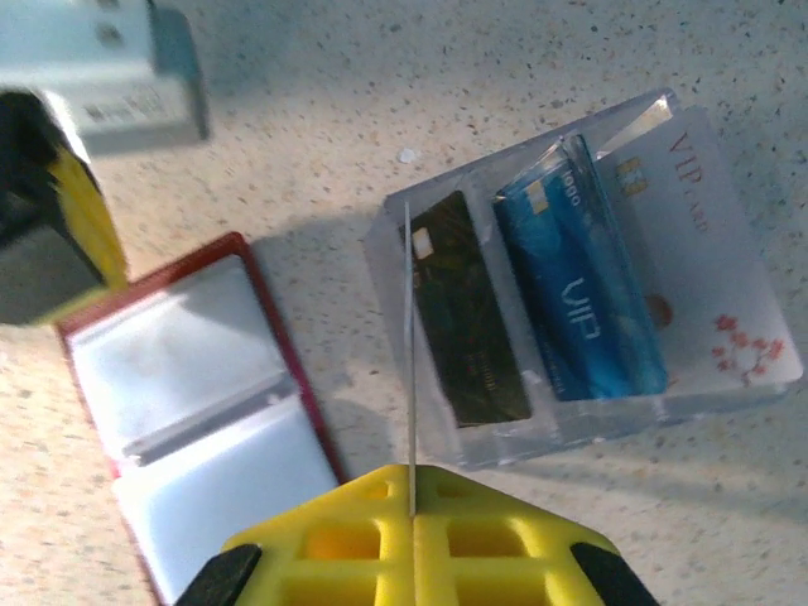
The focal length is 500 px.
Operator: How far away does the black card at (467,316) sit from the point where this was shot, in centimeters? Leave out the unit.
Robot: 18.3
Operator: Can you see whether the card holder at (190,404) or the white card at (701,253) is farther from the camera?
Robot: card holder
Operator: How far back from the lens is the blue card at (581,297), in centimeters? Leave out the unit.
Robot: 16.4
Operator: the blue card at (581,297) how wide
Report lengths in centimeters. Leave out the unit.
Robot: 3.9
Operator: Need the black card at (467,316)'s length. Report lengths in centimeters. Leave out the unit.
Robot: 8.3
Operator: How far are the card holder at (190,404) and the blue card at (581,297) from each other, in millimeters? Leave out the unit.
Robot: 173
